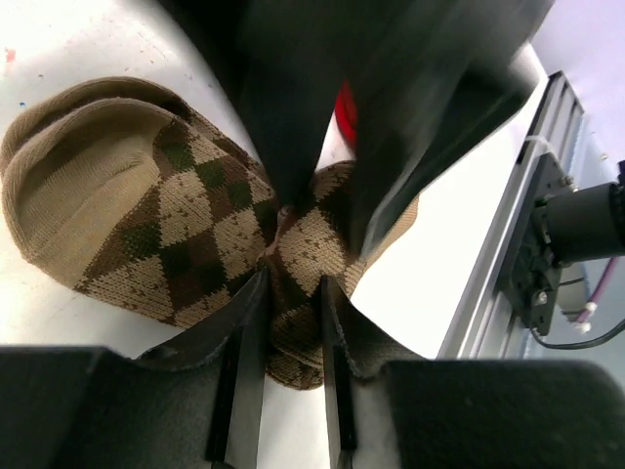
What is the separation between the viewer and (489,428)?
3.1cm

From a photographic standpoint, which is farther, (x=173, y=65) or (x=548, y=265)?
(x=548, y=265)

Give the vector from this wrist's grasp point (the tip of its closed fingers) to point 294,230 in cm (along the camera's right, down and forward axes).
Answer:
(-0.1, -2.0, 0.1)

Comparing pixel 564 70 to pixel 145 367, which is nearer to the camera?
pixel 145 367

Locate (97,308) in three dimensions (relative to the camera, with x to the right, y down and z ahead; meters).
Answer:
(-0.076, 0.025, 0.136)

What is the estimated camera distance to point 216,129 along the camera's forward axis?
0.17m

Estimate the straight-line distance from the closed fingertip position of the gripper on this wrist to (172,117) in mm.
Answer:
84

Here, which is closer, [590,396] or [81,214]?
[590,396]

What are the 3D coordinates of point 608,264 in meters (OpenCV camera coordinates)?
(0.321, 0.029, 0.407)

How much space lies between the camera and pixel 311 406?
18.0cm

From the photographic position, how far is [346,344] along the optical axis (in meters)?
0.08

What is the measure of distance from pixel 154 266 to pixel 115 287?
15mm

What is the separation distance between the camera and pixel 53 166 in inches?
4.99

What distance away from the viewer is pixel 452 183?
29.5 centimetres

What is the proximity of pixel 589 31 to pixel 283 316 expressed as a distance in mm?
562

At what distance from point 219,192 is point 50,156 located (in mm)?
61

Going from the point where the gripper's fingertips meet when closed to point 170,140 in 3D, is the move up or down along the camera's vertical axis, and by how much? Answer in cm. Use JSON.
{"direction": "up", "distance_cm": 5.7}

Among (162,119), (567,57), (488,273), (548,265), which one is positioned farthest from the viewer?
(567,57)

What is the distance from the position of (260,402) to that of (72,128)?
0.368 feet

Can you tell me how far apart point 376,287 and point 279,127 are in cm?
12.5

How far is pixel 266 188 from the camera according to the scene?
181 mm

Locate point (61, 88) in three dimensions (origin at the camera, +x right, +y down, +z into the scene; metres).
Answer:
(-0.095, -0.056, 0.143)

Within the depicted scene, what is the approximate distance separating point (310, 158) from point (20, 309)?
0.369 ft

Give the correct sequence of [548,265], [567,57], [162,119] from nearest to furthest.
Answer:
1. [162,119]
2. [548,265]
3. [567,57]

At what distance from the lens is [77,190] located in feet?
0.43

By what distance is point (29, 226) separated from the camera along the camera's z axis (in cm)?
12.1

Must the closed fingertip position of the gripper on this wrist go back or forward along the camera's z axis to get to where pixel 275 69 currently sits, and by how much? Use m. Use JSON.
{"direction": "back", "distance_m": 0.039}
